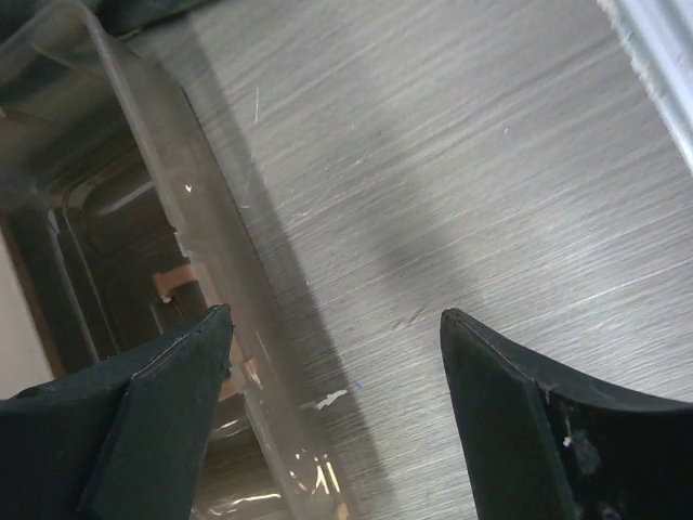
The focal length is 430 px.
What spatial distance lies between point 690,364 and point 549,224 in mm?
118

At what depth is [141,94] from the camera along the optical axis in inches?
10.57

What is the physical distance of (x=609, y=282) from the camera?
0.269 metres

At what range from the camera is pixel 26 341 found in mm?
399

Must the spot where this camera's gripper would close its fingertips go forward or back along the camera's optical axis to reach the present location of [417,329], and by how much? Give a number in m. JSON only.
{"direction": "forward", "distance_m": 0.157}

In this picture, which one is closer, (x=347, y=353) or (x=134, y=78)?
(x=134, y=78)

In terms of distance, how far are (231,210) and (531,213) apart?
22.7 cm

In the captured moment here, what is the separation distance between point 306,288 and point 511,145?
178 mm

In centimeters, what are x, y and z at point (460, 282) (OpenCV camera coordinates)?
(8.3, 1.2, 29.6)

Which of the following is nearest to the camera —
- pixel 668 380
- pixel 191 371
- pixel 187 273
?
pixel 191 371

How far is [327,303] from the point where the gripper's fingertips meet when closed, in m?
0.177

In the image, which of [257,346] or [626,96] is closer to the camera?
[626,96]

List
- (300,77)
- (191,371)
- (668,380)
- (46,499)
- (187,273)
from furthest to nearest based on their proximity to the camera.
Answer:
(187,273), (300,77), (668,380), (191,371), (46,499)

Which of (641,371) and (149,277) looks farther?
(149,277)

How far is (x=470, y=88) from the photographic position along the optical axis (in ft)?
0.947

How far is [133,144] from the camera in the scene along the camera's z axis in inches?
14.50

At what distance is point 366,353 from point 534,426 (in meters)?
0.244

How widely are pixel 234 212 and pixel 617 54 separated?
0.287 metres

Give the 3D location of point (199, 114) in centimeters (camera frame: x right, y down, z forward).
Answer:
(-11.7, -12.5, 35.2)

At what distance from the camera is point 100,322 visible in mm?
389

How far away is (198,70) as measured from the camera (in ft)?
1.151

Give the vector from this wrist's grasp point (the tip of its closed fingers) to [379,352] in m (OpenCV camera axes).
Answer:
(0.031, 0.047, 0.166)

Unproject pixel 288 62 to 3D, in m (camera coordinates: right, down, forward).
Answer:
(-0.040, -0.157, 0.327)

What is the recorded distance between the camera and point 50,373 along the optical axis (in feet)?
1.323

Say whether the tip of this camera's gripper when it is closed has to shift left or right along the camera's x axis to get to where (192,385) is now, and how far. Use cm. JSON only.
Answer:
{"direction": "left", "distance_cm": 3.7}

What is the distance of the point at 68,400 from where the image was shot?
67 mm

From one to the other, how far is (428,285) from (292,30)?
0.219 metres
